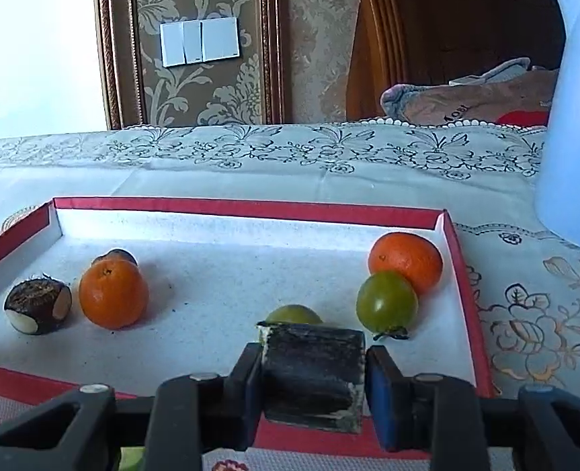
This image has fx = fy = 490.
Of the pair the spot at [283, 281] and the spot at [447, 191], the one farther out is the spot at [447, 191].
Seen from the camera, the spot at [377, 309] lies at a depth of 260 millimeters.
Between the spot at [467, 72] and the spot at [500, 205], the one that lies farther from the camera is the spot at [467, 72].
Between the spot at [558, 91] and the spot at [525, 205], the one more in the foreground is the spot at [558, 91].
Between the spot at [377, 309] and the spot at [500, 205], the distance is 228 millimeters.
